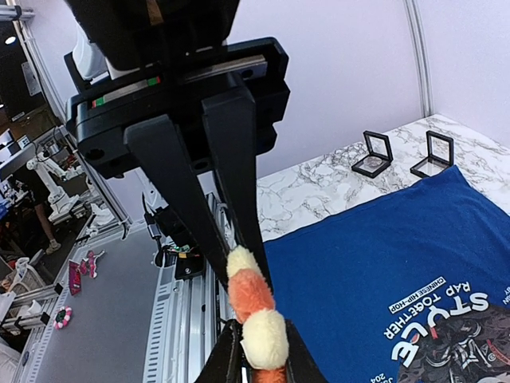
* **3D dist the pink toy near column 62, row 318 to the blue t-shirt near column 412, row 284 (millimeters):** 752
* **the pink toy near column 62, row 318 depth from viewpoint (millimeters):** 509
